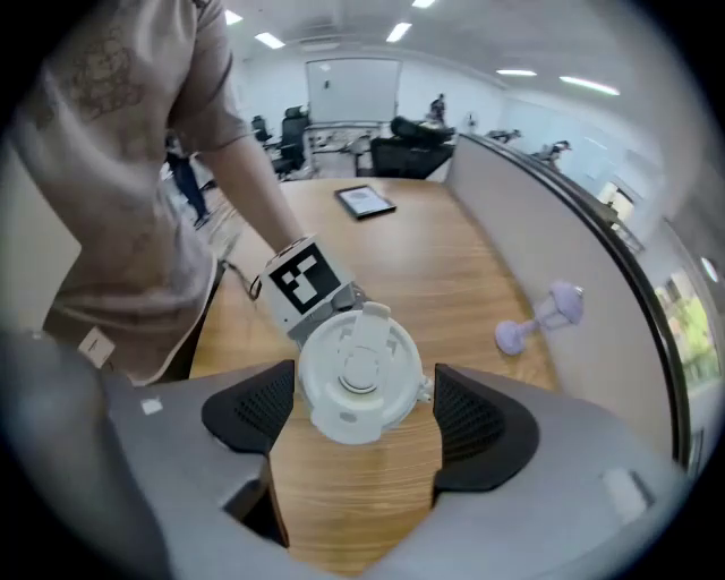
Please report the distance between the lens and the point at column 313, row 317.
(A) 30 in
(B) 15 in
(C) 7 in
(C)
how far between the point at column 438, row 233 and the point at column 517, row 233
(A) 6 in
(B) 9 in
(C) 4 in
(B)
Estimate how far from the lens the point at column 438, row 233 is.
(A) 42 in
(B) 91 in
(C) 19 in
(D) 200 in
(C)
